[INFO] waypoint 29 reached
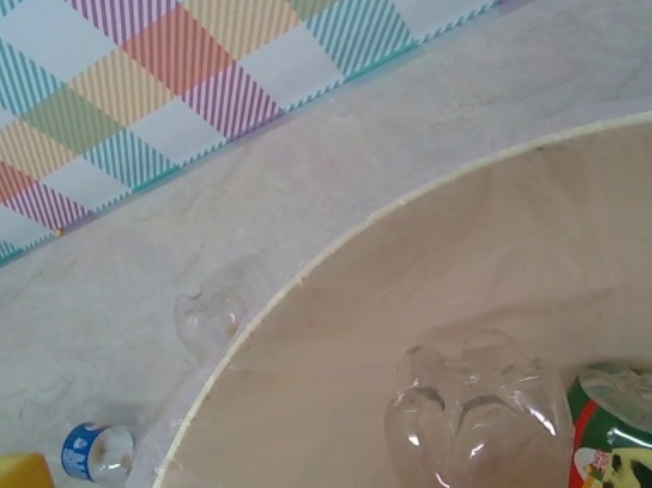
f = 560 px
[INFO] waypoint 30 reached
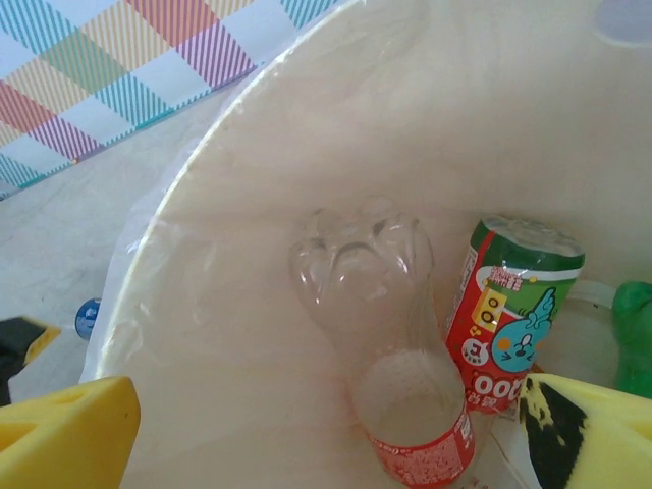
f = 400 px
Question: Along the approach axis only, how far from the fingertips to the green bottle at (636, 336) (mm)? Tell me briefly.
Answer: That'd be 103 mm.

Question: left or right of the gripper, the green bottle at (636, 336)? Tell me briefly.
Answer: From what I can see, right.

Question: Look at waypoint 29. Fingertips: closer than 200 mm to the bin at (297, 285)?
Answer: Yes

